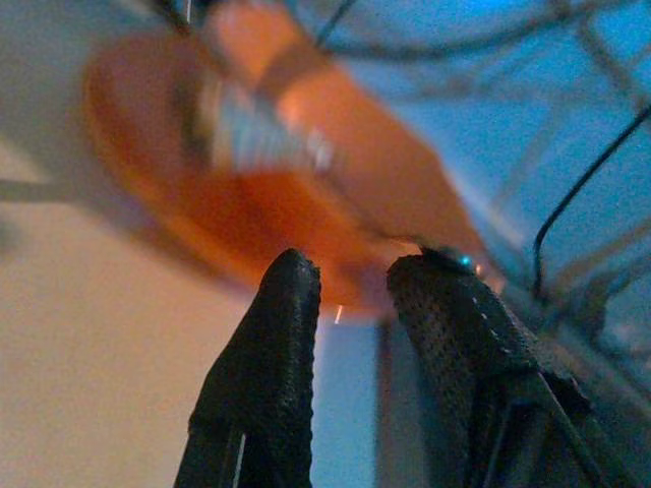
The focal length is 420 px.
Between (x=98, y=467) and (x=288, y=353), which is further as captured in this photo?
(x=98, y=467)

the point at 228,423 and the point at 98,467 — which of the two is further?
the point at 98,467

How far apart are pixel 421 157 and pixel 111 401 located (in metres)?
0.238

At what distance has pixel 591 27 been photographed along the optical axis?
0.319 metres

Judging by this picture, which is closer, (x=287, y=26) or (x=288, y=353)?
(x=288, y=353)

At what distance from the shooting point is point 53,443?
0.101 m

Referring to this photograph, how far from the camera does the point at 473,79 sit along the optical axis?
369 mm

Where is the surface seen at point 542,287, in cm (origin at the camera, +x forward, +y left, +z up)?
(46.3, -24.0, -4.4)

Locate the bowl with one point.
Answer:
[275,193]

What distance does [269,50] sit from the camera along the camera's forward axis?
0.222 metres

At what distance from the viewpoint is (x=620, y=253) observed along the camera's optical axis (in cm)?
43.2

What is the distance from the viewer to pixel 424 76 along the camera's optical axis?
37.4 centimetres

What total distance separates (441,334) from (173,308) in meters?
0.102

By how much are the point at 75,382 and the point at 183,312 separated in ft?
0.133

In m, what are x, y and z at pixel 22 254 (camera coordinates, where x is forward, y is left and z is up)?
(0.121, 0.092, -0.002)

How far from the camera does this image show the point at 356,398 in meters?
0.184

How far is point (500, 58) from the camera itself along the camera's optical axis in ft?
1.160
